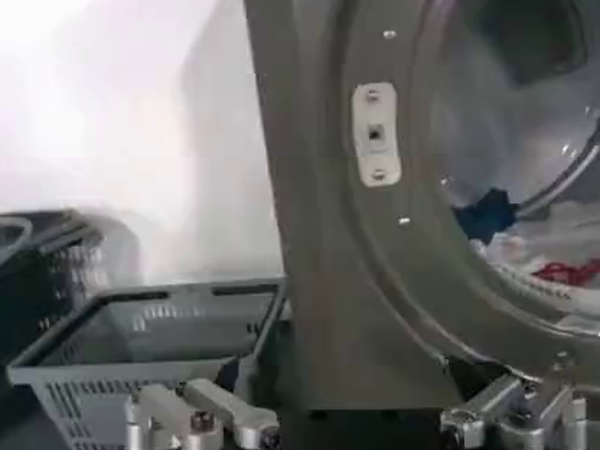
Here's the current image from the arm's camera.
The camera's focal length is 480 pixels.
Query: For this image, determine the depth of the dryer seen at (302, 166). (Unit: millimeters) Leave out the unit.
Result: 44
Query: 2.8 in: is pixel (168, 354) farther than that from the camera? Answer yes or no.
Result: yes
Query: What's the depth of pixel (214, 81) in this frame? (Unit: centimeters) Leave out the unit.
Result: 11.8
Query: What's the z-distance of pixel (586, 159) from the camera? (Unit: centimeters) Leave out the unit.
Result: 10.9
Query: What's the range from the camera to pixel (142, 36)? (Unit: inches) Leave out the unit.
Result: 4.5
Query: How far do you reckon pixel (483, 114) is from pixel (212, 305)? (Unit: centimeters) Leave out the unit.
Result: 8.0
